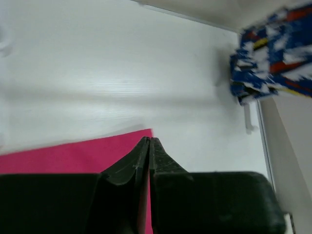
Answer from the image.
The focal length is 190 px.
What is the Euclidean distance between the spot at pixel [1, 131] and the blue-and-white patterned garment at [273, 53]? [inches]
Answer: 23.7 in
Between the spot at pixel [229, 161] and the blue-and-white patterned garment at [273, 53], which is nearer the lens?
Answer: the blue-and-white patterned garment at [273, 53]
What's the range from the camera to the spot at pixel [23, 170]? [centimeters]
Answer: 31.6 cm
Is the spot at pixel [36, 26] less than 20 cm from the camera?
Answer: no
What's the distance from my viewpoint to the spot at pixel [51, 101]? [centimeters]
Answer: 36.2 cm
